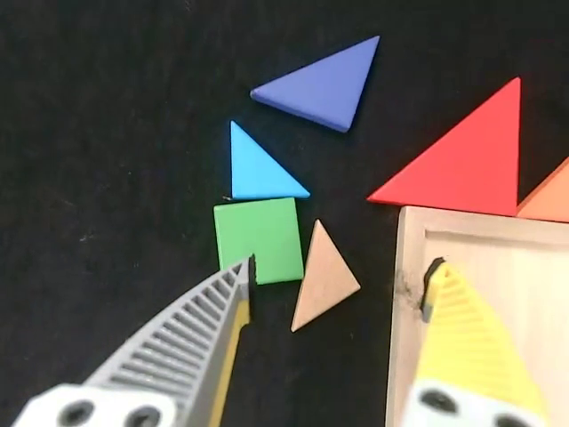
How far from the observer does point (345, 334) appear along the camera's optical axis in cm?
17.9

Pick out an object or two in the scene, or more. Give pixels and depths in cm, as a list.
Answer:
- blue triangle (259, 170): 17.6 cm
- red triangle (470, 156): 18.8 cm
- tan triangle (324, 283): 17.2 cm
- green square (260, 238): 17.1 cm

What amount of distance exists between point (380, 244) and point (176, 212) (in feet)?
0.304

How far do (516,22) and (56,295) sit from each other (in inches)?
9.91

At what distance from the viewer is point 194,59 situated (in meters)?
0.187

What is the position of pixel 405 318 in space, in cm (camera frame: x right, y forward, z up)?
(5.6, 17.3, -4.7)

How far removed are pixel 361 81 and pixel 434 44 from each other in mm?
46

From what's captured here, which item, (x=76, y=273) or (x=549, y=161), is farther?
(x=549, y=161)

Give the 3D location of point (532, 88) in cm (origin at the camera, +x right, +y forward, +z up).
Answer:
(12.6, 19.9, 5.9)

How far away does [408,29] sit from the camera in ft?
0.649

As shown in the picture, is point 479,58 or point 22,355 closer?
point 22,355

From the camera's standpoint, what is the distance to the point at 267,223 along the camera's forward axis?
17.2cm

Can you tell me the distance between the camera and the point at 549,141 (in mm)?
197

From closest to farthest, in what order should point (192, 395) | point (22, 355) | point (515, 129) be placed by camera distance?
point (192, 395) → point (22, 355) → point (515, 129)

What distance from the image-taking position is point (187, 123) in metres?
0.184

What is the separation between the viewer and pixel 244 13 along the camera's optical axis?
0.192 m

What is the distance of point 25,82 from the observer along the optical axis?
0.589ft

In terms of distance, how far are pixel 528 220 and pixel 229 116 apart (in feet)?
0.476
